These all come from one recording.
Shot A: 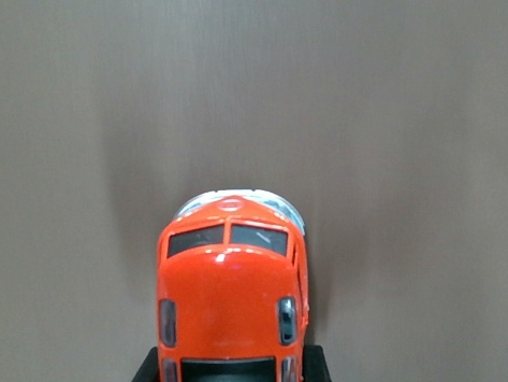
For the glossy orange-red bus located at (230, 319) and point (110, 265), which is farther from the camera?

Seen from the camera, of the glossy orange-red bus located at (230, 319) and point (110, 265) the further one is point (110, 265).

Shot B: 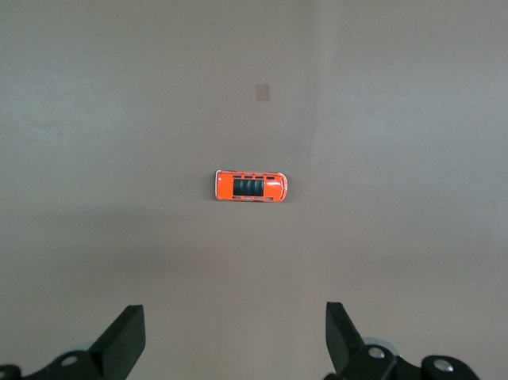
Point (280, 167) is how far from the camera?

Seen from the camera, point (280, 167) lies at a depth of 55.9 cm.

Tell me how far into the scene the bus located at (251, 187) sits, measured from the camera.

The bus located at (251, 187) lies at roughly 50.9 cm from the camera.

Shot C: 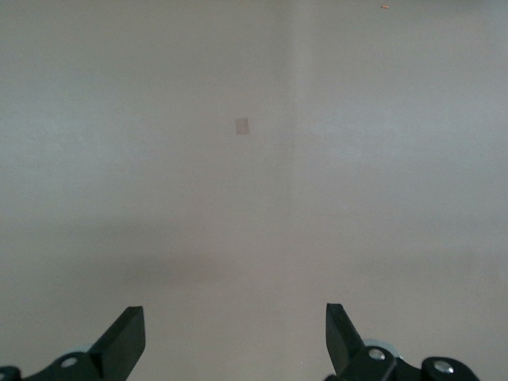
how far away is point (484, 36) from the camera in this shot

The z-distance from the camera to point (484, 36) is 57.0 cm.

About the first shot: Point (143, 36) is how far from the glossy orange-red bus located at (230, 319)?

The Euclidean distance from the glossy orange-red bus located at (230, 319) to point (143, 36) measures 10.9 cm.

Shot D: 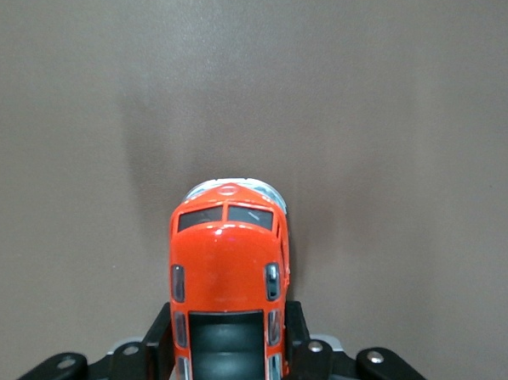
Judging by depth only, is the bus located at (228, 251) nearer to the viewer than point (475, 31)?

yes

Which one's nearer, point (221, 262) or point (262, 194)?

Of point (221, 262) and point (262, 194), the one in front from the camera's view is point (221, 262).

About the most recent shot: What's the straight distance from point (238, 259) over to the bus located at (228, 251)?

The distance from point (238, 259) to the bus located at (228, 251) is 0.4 cm.

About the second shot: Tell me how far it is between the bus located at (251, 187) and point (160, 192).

The bus located at (251, 187) and point (160, 192) are 17.1 cm apart.

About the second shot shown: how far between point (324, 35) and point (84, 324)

The actual distance between point (324, 35) and point (84, 324) is close to 69.0 cm.

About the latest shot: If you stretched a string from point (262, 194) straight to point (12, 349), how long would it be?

The vector from point (262, 194) to point (12, 349) has a length of 16.5 cm.

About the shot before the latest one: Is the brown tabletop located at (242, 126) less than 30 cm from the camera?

no

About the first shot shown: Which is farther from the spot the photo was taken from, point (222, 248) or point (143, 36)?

Out of point (222, 248) and point (143, 36), the one further from the camera is point (143, 36).

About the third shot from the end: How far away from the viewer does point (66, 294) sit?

The camera is separated from point (66, 294) by 56.9 cm.

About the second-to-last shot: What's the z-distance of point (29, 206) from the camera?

Measured from the camera, point (29, 206) is 56.4 cm away.

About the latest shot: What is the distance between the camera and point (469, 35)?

Point (469, 35) is at a depth of 15.6 cm.

